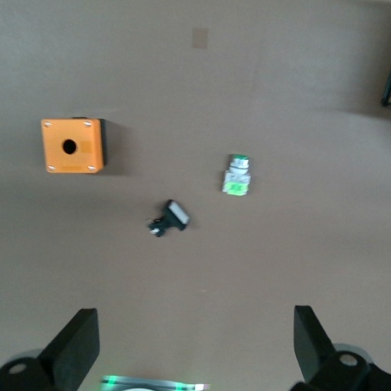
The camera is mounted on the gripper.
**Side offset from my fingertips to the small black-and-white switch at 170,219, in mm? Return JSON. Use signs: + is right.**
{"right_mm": -69}

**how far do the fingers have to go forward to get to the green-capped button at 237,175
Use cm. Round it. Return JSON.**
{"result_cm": 38}

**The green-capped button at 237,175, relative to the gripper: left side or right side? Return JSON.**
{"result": "right"}

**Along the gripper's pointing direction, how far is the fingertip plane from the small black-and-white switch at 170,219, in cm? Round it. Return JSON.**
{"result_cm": 37}

